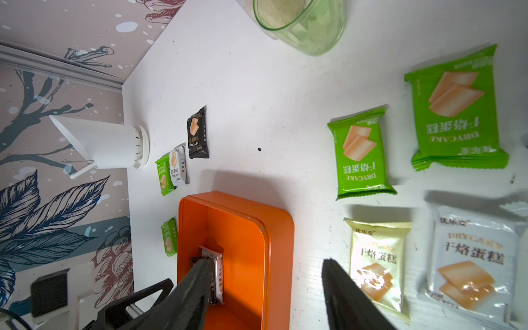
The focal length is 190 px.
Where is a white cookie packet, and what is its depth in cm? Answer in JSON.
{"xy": [475, 239], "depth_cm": 13.4}
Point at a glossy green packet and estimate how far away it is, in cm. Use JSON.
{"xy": [356, 132], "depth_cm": 18.1}
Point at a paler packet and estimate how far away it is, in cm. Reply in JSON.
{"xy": [378, 239], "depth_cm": 17.1}
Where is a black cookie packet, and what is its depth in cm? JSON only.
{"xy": [198, 151], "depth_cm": 35.2}
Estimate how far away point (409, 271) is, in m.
0.169
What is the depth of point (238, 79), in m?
0.300
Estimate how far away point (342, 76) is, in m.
0.202
